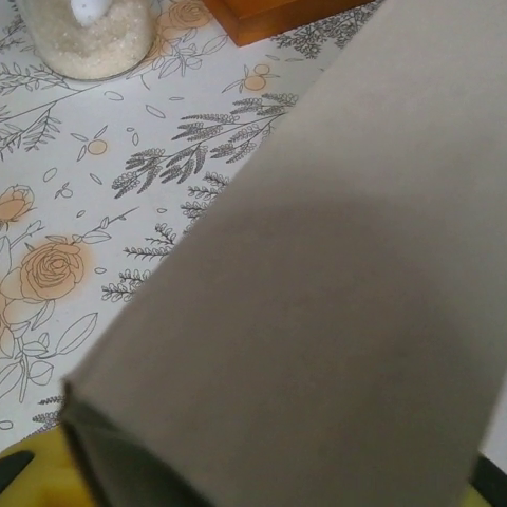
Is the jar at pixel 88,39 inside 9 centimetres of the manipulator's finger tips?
no
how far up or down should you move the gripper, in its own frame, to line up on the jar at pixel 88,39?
up: 7.9 centimetres
